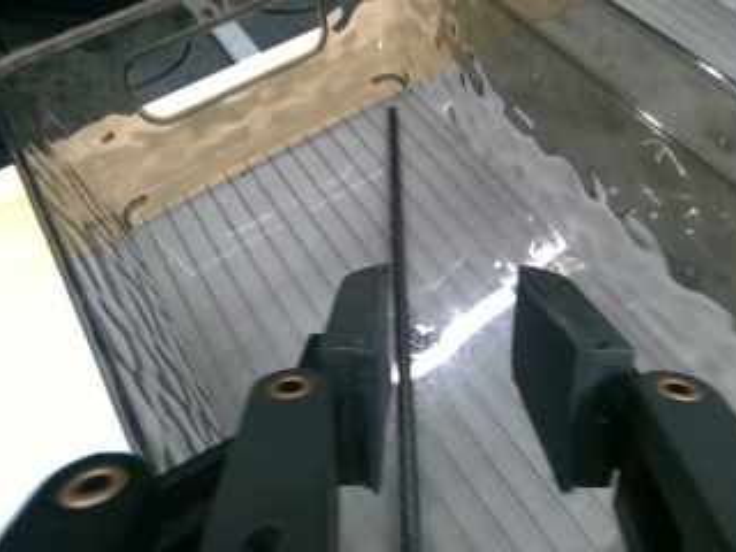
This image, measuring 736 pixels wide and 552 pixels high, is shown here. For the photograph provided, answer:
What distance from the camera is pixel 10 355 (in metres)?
0.207

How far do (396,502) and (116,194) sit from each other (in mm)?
176

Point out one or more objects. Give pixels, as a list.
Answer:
- black chopstick [401,334]

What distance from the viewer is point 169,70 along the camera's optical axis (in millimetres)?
205

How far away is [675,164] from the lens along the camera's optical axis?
13.5cm

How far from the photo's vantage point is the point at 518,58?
0.171m

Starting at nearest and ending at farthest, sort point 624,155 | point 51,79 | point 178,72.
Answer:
point 624,155, point 51,79, point 178,72

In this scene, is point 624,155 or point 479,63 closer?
point 624,155

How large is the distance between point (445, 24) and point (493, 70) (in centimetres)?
3.2

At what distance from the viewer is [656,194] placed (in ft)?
0.482

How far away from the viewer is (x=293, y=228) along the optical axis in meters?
0.220

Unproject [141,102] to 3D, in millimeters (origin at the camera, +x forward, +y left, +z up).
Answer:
(208, 91, 70)

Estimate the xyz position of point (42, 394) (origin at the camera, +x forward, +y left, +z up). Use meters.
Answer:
(0.198, 0.123, -0.045)

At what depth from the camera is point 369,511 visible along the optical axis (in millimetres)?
163

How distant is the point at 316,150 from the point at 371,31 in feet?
0.198

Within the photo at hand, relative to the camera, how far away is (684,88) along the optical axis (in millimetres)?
150

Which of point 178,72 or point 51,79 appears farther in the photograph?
point 178,72

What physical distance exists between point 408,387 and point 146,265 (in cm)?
12.5
